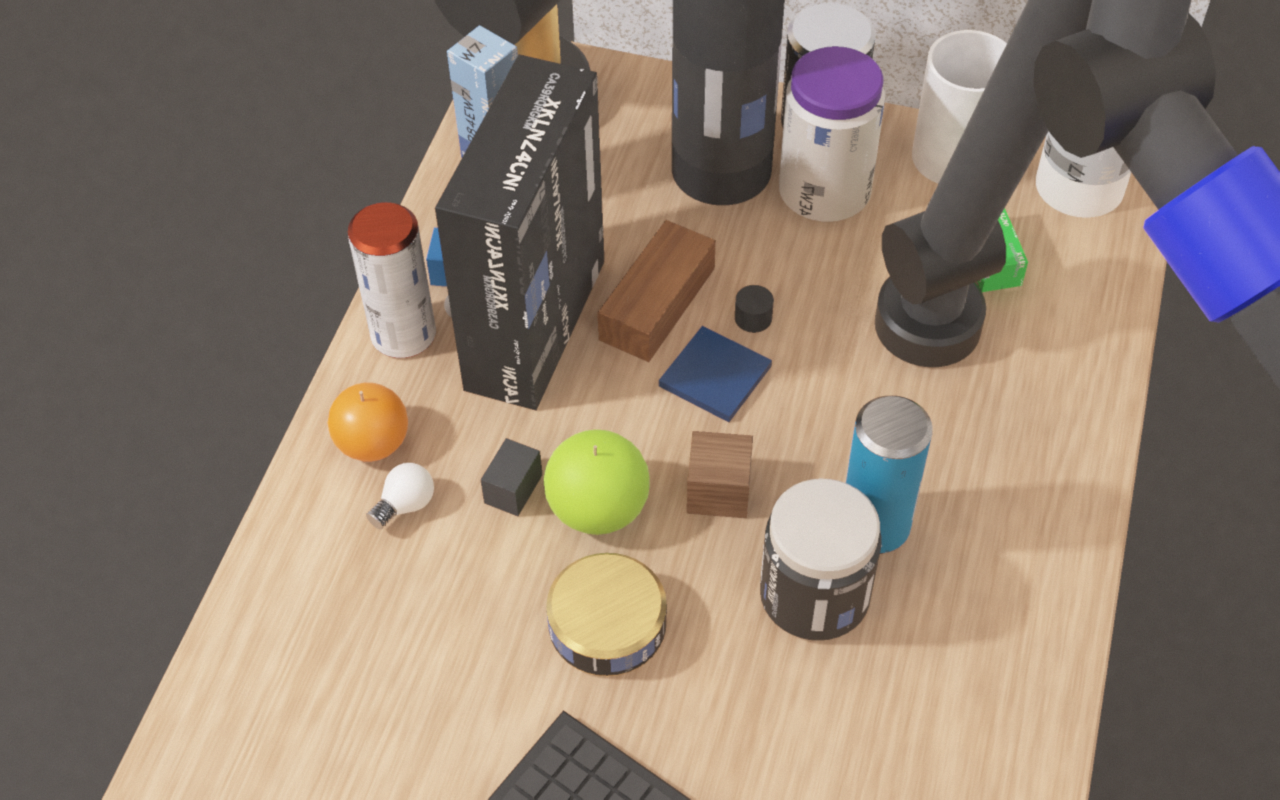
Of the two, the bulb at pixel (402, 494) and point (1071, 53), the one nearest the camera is point (1071, 53).
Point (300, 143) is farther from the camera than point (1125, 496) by 145 cm.
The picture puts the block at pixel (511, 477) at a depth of 127 cm.
